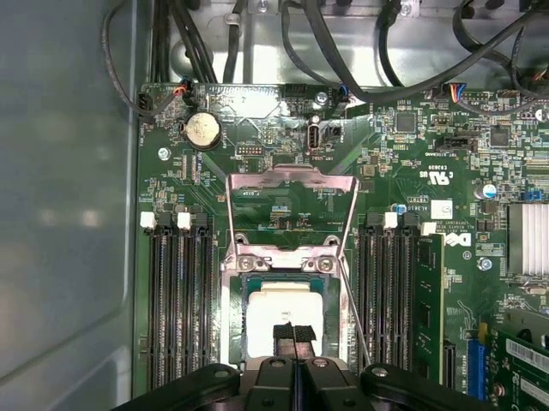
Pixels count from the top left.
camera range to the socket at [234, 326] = 20.3 centimeters
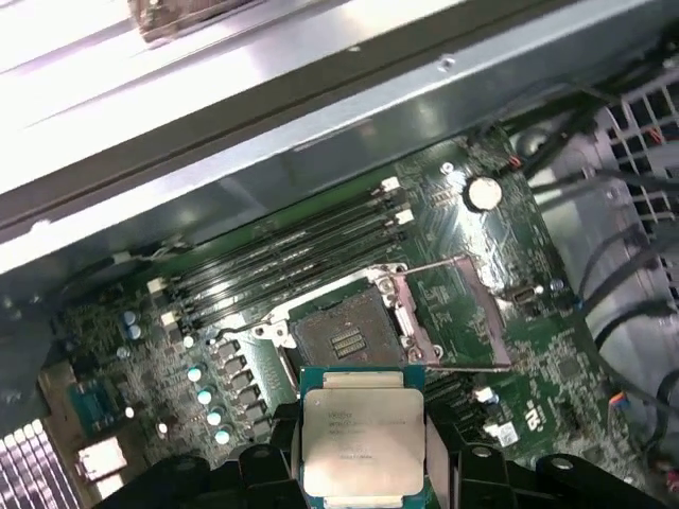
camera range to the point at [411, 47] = 11.1 centimeters
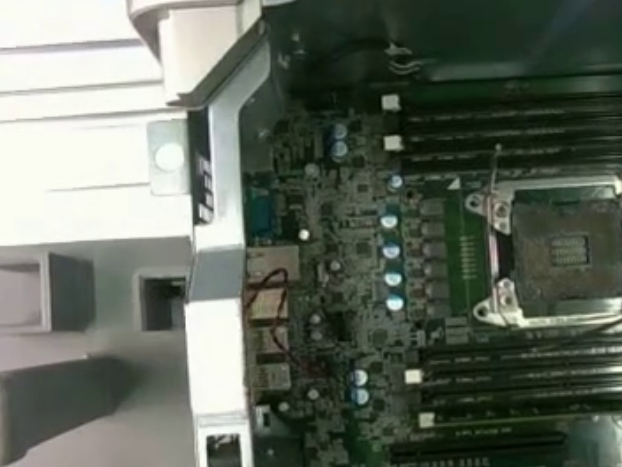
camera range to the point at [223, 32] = 21.8 centimeters
